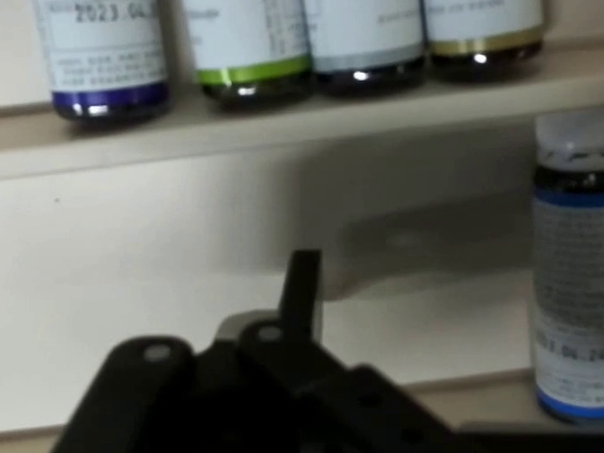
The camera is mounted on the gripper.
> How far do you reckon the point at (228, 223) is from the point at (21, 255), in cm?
5.4 cm
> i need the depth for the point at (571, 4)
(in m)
0.143 m
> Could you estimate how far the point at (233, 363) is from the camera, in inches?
4.7 in
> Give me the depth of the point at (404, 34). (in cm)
13.2 cm
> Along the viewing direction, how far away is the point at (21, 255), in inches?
7.0 in
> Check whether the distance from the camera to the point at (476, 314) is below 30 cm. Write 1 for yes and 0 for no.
1
